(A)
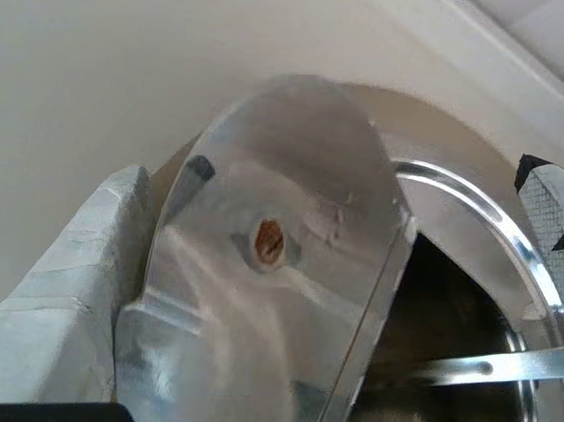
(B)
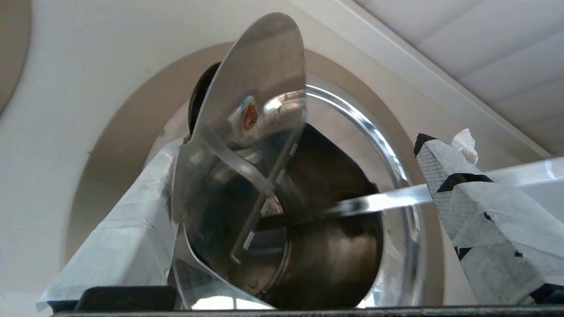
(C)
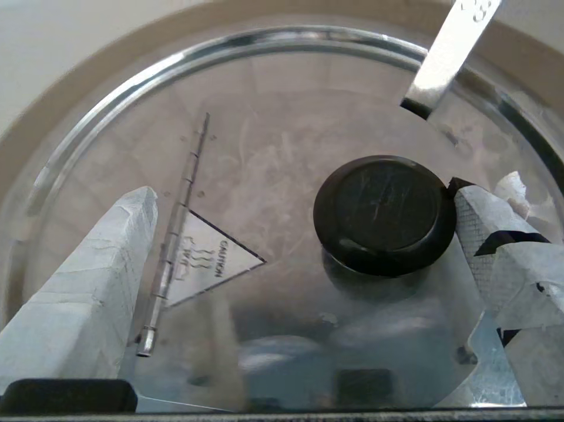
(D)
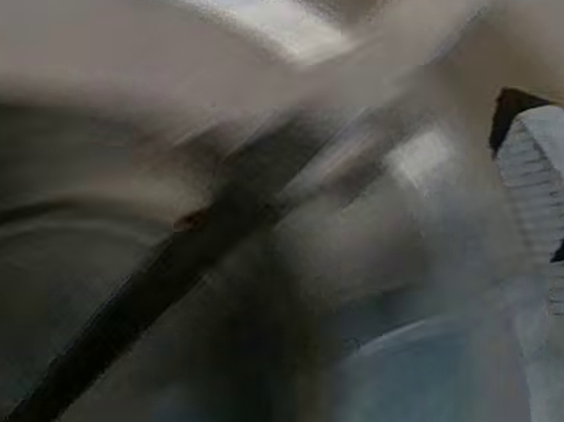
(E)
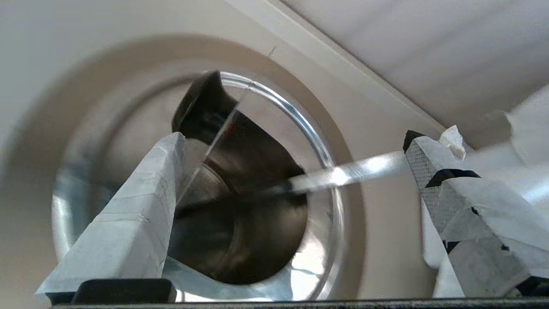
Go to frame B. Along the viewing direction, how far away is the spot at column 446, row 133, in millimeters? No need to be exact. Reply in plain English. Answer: 346 mm.
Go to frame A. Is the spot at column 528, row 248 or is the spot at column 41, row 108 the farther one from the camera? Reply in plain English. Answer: The spot at column 528, row 248, it's more distant.
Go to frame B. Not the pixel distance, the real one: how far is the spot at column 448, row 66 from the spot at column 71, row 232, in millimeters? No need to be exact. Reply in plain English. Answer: Best guess: 382 mm.
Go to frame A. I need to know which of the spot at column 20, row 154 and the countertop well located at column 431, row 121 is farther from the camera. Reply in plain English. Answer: the countertop well located at column 431, row 121
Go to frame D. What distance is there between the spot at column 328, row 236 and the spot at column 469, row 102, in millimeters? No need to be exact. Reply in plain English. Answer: I get 54 mm.
